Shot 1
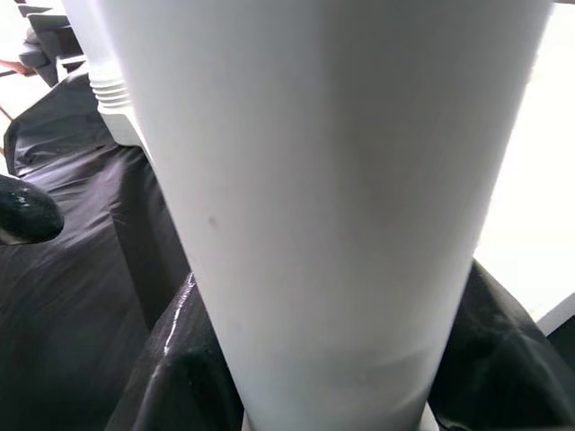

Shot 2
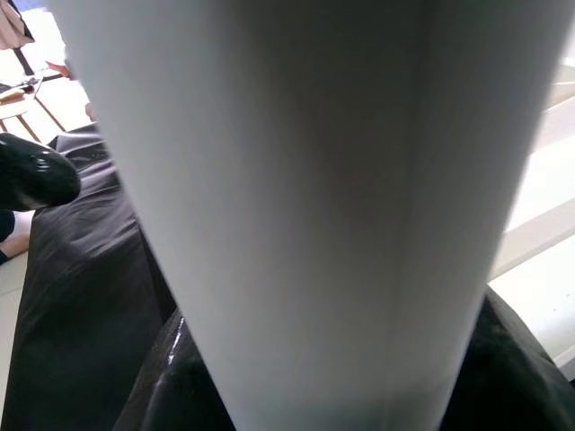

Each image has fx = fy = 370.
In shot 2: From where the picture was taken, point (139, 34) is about forty millimetres away.
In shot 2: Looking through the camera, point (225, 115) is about forty-three millimetres away.
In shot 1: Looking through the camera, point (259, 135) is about thirty-nine millimetres away.
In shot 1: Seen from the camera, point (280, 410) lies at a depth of fifty-eight millimetres.
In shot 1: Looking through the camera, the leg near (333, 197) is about forty-two millimetres away.
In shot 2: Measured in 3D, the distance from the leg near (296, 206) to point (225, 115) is fourteen millimetres.
